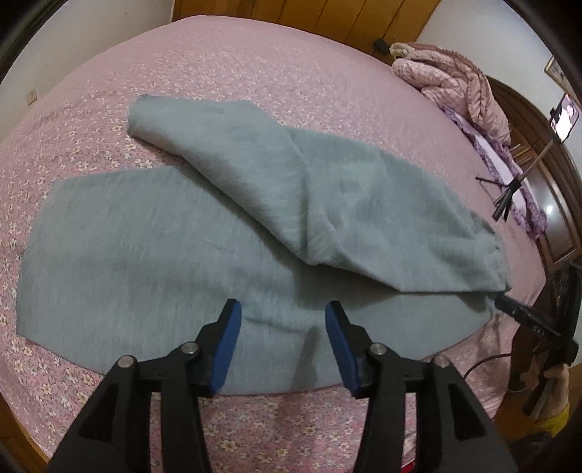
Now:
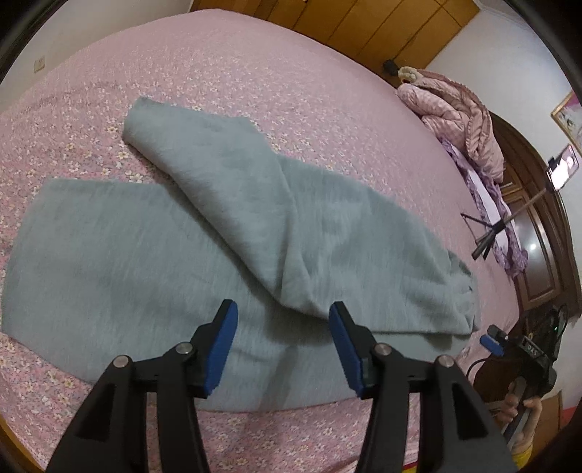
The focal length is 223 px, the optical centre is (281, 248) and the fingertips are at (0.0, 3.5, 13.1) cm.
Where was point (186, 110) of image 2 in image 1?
[187, 100]
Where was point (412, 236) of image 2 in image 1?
[432, 193]
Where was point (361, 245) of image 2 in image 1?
[383, 203]
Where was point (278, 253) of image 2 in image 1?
[299, 214]
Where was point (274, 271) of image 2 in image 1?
[297, 232]
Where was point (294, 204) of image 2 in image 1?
[308, 167]
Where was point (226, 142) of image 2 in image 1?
[231, 120]
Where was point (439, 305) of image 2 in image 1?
[470, 262]
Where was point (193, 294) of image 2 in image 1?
[215, 267]
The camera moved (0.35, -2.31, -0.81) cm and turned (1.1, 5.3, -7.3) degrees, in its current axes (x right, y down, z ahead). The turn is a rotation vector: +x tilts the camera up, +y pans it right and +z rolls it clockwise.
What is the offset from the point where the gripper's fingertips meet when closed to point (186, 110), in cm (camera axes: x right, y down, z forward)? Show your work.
Match in image 1: (187, 100)
Lens distortion: too large to triangulate
Depth ≈ 19.6 cm
Right of the camera ≈ -10.5 cm
Down from the camera ≈ -15.3 cm
From the fingertips = (right, down, depth) − fingertips = (-10.5, -15.3, 19.6) − (0.0, 3.5, 13.1) = (-10.5, -18.8, 6.5) cm
Would closing now pinch that exact spot? no
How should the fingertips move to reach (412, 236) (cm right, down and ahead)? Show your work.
Match in image 1: (432, 193)
Lens distortion: too large to triangulate
Depth ≈ 24.1 cm
Right of the camera ≈ 16.2 cm
Down from the camera ≈ -1.5 cm
From the fingertips = (right, down, depth) − fingertips = (16.2, -1.5, 24.1) − (0.0, 3.5, 13.1) = (16.2, -5.0, 11.0) cm
Would closing now pinch that exact spot? no
